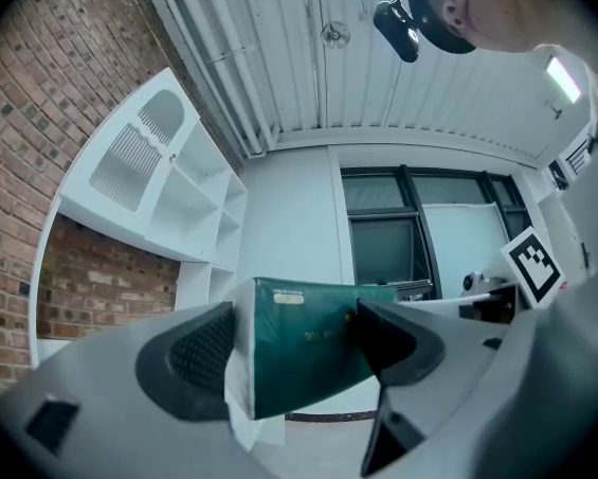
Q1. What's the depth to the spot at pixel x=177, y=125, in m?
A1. 0.476 m from the camera.

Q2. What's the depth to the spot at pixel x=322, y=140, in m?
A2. 1.578 m from the camera.

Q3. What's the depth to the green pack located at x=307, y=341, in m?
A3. 0.075 m from the camera.

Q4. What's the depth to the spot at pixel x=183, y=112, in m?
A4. 0.478 m from the camera.

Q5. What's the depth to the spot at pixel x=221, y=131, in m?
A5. 1.262 m from the camera.

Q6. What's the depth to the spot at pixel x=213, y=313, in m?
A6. 0.070 m from the camera.

